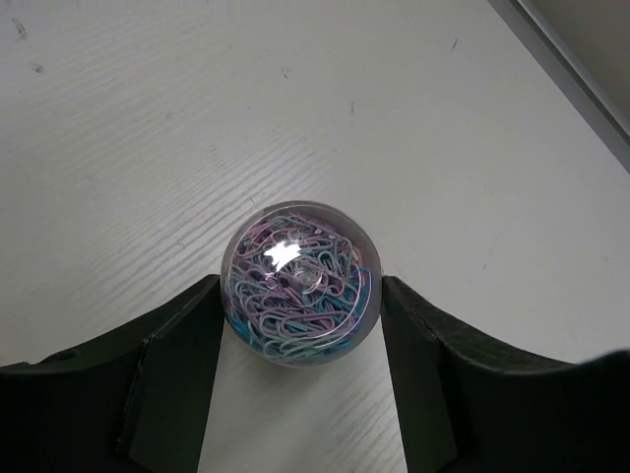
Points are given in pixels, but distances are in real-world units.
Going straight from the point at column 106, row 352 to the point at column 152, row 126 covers 13.8 cm.
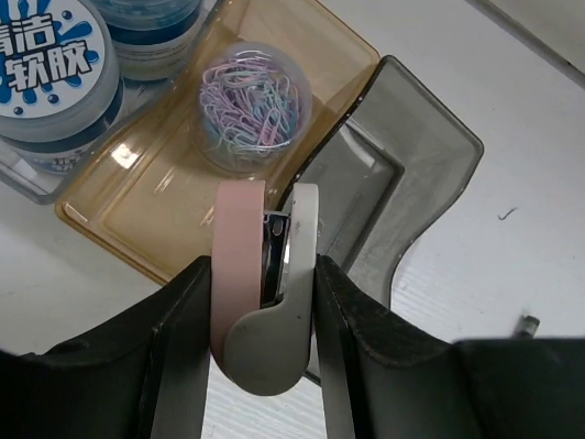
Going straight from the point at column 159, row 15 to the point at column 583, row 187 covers 34.9 cm.
